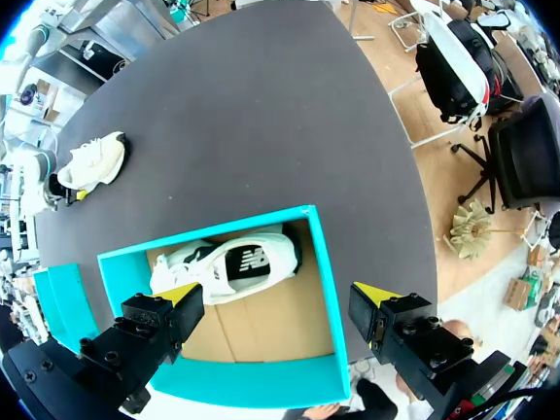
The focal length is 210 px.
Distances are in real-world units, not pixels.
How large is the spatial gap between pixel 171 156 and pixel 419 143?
4.015 feet

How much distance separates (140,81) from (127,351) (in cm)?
68.5

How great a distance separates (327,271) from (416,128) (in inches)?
50.82

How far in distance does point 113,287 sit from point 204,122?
377mm

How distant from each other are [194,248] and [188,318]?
25.6 cm

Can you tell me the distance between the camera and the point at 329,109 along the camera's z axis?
0.357 metres

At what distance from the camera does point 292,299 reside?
346 millimetres

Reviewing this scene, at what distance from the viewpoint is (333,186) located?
351mm

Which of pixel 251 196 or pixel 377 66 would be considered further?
pixel 377 66

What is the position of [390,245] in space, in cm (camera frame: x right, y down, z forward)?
(20.2, 6.5, 33.5)

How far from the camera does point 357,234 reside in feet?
1.126

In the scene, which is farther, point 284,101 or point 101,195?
point 101,195

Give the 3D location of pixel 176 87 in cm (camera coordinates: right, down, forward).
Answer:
(-25.8, -30.4, 40.0)

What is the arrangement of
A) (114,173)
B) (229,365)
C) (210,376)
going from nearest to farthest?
1. (210,376)
2. (229,365)
3. (114,173)

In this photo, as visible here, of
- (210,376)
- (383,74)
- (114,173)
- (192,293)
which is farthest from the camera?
(383,74)

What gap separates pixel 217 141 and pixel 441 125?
4.758 ft

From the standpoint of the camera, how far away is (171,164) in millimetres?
389

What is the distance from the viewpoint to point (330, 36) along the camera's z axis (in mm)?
363

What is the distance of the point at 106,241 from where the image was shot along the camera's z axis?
1.339ft

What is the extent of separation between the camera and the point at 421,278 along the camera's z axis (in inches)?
12.75

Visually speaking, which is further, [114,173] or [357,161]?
[114,173]

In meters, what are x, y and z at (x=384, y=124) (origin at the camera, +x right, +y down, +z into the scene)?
(0.207, -0.167, 0.344)

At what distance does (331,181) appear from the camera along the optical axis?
35.2 centimetres
